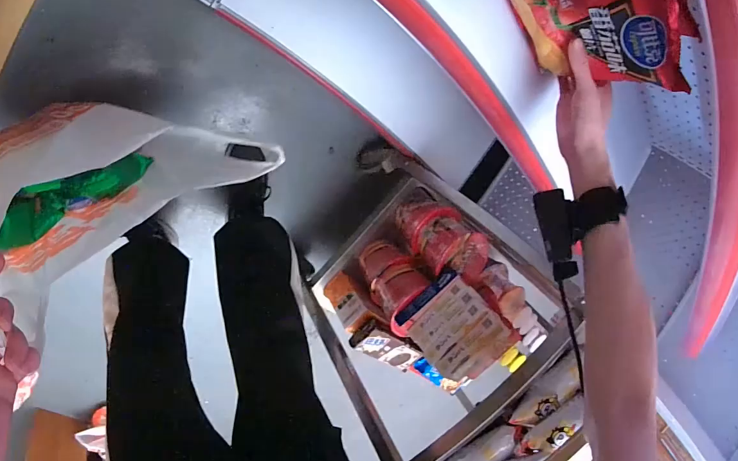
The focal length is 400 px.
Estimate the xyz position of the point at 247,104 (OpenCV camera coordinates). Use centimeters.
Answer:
(-26.3, -29.0, 83.9)

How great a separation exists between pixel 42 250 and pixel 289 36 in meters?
0.54

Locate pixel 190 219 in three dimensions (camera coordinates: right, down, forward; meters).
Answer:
(-0.441, -0.033, 0.912)

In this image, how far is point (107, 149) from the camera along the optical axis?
375 mm

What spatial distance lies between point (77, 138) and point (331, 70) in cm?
47.3

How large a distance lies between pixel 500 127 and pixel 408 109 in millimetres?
368

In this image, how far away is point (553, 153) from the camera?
0.49 meters

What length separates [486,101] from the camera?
425 mm

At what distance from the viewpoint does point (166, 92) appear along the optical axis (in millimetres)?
736

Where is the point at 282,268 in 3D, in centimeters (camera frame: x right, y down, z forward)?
(-17.8, 7.9, 79.6)

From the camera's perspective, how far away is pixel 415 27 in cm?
35.6

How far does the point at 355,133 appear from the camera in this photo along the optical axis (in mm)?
1008

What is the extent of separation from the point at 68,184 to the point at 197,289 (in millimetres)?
372

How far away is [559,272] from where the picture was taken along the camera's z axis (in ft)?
1.20

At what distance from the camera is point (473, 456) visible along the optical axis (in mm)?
528

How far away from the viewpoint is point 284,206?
3.176 feet
